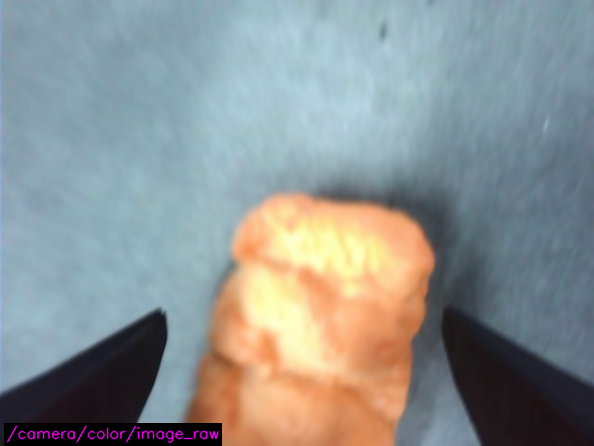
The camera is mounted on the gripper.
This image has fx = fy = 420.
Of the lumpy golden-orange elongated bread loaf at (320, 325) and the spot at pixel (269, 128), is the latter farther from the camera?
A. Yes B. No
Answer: A
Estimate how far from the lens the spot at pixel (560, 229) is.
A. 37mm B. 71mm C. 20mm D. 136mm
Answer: D
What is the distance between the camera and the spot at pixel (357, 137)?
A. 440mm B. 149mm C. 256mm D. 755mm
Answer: B
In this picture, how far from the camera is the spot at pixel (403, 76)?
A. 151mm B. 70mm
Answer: A
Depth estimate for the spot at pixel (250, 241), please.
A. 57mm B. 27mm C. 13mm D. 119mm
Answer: D
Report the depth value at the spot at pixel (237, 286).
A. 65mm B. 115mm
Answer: B
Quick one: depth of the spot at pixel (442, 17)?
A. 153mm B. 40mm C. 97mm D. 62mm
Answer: A
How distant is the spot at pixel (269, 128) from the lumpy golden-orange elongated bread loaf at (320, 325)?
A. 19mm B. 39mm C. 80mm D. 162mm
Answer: C
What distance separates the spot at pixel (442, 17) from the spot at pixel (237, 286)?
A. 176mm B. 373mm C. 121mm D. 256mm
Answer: C
